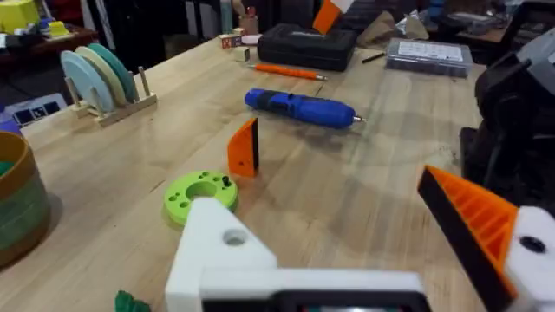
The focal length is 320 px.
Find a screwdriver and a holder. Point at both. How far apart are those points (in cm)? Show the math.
Screwdriver: at (323, 112), depth ≈ 53.8 cm
Holder: at (83, 108), depth ≈ 58.3 cm
Offset across the image ≈ 43.5 cm
Depth offset = 58.3 - 53.8 = 4.5 cm
Distance = √(offset across the image² + depth offset²) = √(43.5² + 4.5²) = 43.7 cm
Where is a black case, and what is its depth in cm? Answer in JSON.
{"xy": [293, 44], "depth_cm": 77.6}
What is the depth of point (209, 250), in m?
0.124
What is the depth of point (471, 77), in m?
0.752
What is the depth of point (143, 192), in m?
0.420
